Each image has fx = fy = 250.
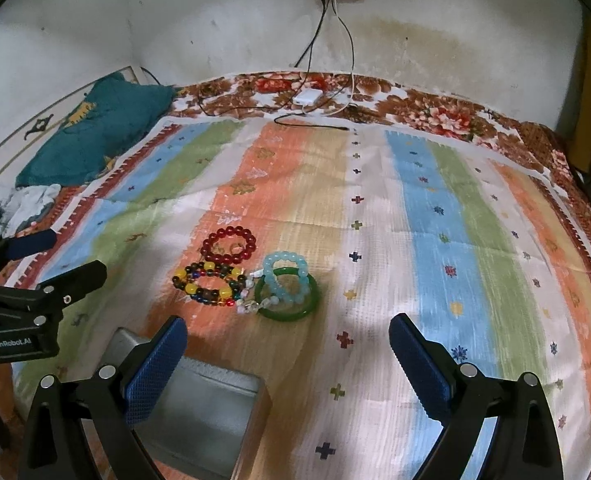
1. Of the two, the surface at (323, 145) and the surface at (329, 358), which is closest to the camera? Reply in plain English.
Comparing the surface at (323, 145) and the surface at (329, 358), the smaller distance from the camera belongs to the surface at (329, 358).
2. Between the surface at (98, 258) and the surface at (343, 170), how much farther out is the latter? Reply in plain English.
With the surface at (98, 258) set to zero depth, the surface at (343, 170) sits at 15.7cm.
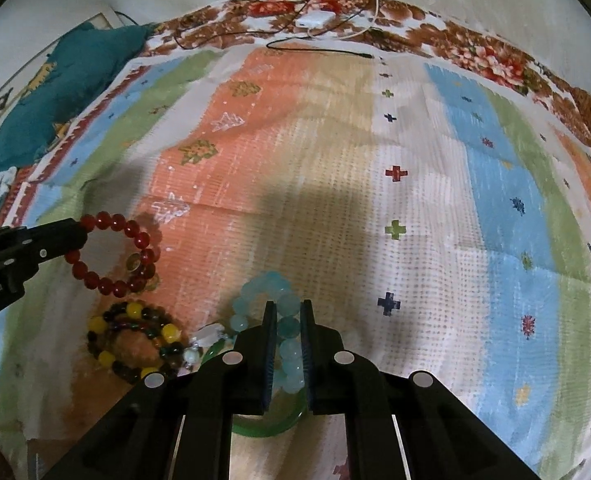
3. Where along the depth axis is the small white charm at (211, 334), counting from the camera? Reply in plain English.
The small white charm at (211, 334) appears at a camera distance of 14.8cm.
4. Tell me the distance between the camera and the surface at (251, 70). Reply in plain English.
By my estimate, the surface at (251, 70) is 33.1cm from the camera.
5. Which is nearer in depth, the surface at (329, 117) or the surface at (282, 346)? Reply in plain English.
In the comparison between the surface at (329, 117) and the surface at (282, 346), the closer to the camera is the surface at (282, 346).
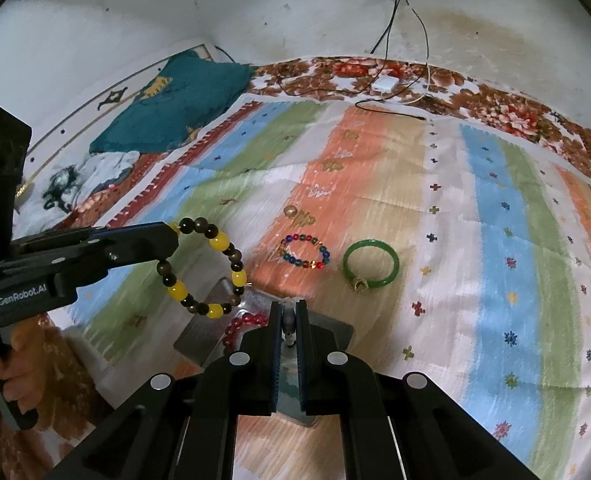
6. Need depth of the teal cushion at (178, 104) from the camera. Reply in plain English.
The teal cushion at (178, 104) has a depth from the camera of 65.7cm.
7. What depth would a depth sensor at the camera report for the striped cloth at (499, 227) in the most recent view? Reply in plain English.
From the lens, the striped cloth at (499, 227) in the most recent view is about 30.8cm away.
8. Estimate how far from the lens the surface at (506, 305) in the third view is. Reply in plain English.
The surface at (506, 305) in the third view has a depth from the camera of 23.6cm.
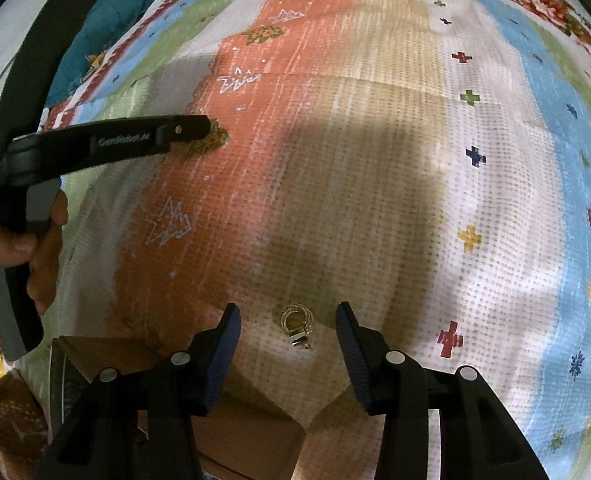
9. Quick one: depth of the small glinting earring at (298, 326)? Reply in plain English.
The range from the camera to the small glinting earring at (298, 326) is 12.8cm.
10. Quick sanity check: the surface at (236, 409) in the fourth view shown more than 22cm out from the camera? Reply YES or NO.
NO
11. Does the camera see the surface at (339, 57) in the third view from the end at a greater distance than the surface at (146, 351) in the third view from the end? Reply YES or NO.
YES
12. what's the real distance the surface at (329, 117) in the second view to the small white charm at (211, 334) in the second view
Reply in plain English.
Going straight from the surface at (329, 117) in the second view to the small white charm at (211, 334) in the second view covers 24.6cm.
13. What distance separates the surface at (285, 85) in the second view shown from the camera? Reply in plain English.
From the lens, the surface at (285, 85) in the second view shown is about 30.1cm away.
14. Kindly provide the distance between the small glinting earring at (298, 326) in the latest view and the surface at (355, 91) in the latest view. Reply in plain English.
The estimated distance from the surface at (355, 91) in the latest view to the small glinting earring at (298, 326) in the latest view is 16.3cm.
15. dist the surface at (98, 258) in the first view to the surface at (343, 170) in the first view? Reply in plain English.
The surface at (343, 170) in the first view lies at a distance from the surface at (98, 258) in the first view of about 47.0cm.
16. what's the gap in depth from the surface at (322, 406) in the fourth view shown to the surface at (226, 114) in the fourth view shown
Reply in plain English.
Behind the surface at (322, 406) in the fourth view shown, at a greater camera distance, sits the surface at (226, 114) in the fourth view shown, by 6.3cm.
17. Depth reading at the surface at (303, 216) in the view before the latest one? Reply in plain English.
The z-distance from the camera to the surface at (303, 216) in the view before the latest one is 38.4cm.
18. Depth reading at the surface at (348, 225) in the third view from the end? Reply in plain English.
The z-distance from the camera to the surface at (348, 225) in the third view from the end is 19.2cm.
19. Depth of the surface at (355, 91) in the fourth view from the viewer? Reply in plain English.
The surface at (355, 91) in the fourth view has a depth from the camera of 15.9cm.
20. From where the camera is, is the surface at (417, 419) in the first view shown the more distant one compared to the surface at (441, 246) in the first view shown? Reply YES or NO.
NO
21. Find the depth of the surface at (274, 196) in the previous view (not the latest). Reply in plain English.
In camera coordinates, the surface at (274, 196) in the previous view (not the latest) has a depth of 42.3cm.
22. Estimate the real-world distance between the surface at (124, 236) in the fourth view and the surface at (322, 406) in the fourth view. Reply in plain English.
The Euclidean distance from the surface at (124, 236) in the fourth view to the surface at (322, 406) in the fourth view measures 18.2cm.
